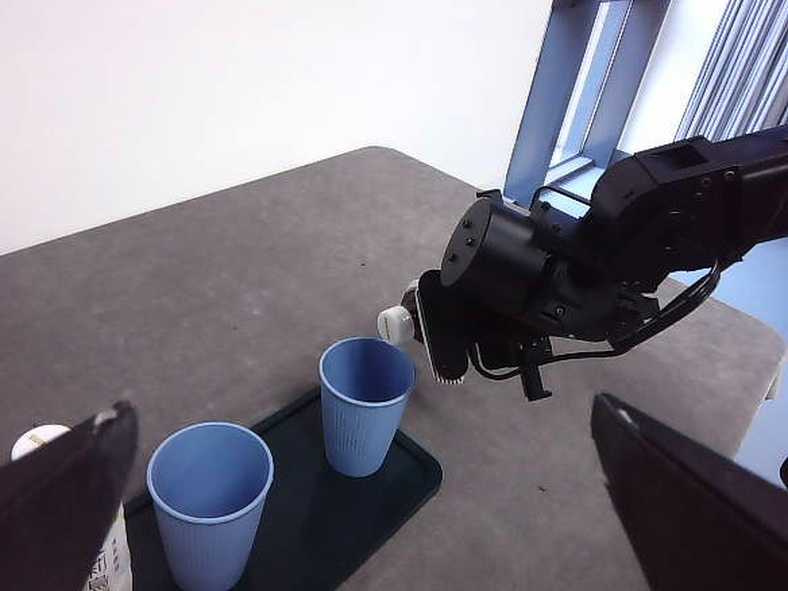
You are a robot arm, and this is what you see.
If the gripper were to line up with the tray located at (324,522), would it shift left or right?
My answer: left.

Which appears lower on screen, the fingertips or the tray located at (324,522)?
In the picture, the tray located at (324,522) appears lower than the fingertips.

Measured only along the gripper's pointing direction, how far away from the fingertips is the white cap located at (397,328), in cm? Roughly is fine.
Around 38 cm to go.

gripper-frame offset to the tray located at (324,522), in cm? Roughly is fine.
It's 4 cm left, 32 cm down and 31 cm forward.

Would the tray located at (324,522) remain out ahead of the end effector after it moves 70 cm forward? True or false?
false

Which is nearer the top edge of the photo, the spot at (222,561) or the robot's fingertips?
The robot's fingertips are closer to the top edge than the spot at (222,561).

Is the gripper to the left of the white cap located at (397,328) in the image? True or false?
true

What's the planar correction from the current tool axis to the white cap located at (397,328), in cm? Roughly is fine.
You'd move 3 cm right and 16 cm down.

